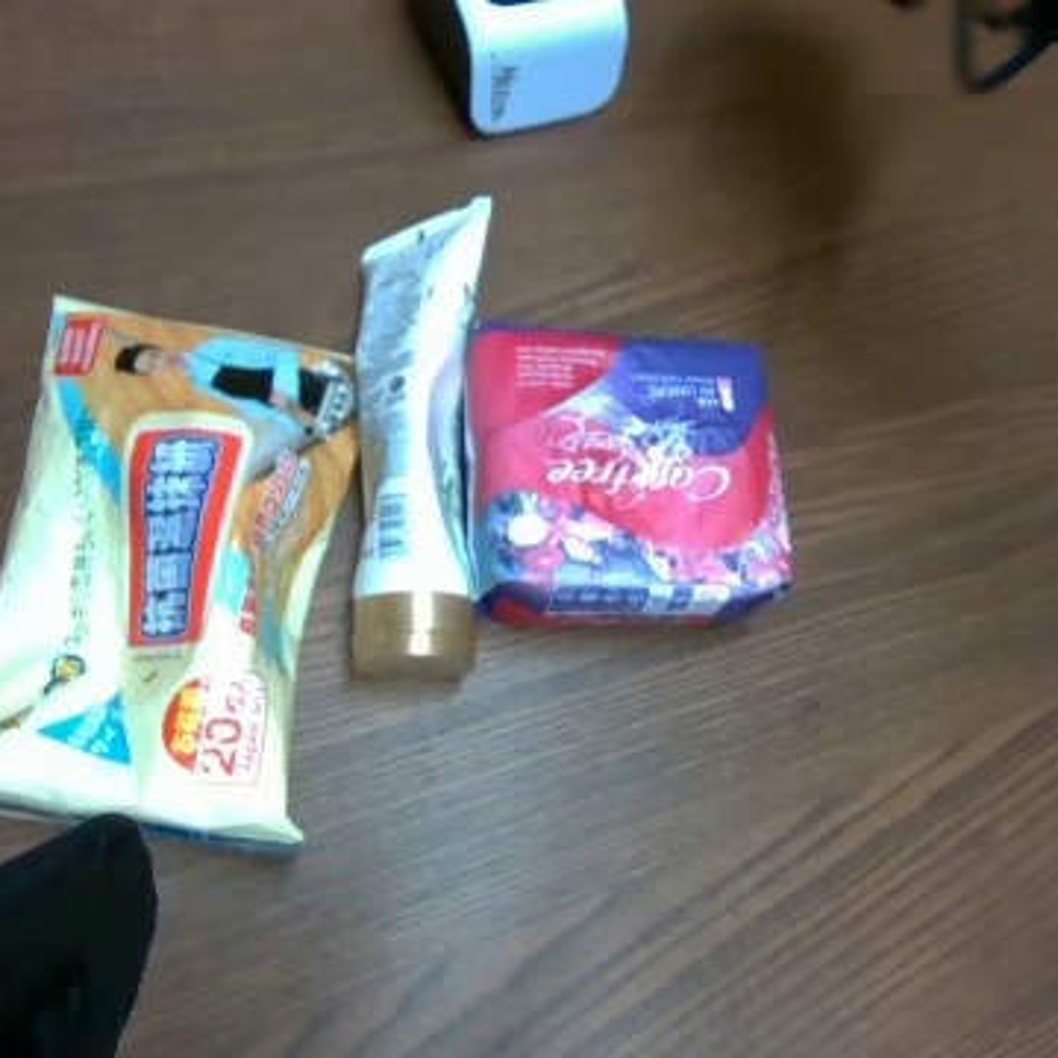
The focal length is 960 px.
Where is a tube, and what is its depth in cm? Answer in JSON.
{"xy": [412, 592], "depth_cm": 35.9}
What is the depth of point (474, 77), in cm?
46.8
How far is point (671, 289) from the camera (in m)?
0.503
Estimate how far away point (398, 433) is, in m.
0.375
